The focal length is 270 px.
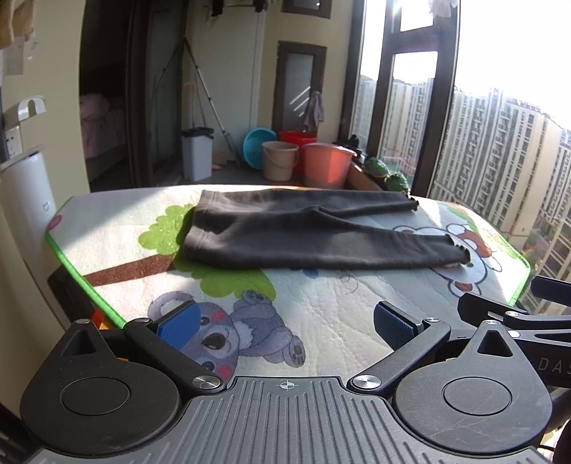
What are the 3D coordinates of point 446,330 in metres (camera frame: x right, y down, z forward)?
(0.059, 0.036, 0.081)

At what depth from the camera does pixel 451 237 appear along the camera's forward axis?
43.6cm

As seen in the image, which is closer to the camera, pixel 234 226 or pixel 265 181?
pixel 234 226

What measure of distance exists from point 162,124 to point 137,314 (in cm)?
221.9

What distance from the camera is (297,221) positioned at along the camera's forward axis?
42.8cm

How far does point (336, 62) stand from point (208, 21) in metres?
1.160

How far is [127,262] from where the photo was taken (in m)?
0.323

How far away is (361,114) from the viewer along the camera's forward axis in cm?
212.6

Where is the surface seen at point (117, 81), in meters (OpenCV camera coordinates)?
(-1.294, -1.168, 1.562)

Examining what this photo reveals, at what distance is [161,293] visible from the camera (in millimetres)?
289

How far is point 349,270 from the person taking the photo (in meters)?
0.365

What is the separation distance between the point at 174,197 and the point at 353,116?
85.03 inches

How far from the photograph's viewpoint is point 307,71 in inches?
82.61

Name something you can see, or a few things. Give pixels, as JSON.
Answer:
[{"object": "window", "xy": [503, 88]}]

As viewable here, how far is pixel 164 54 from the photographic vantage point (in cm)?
173.4

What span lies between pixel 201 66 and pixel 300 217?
213.8 centimetres

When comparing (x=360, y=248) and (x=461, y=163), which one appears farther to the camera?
(x=461, y=163)

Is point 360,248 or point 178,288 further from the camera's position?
point 360,248
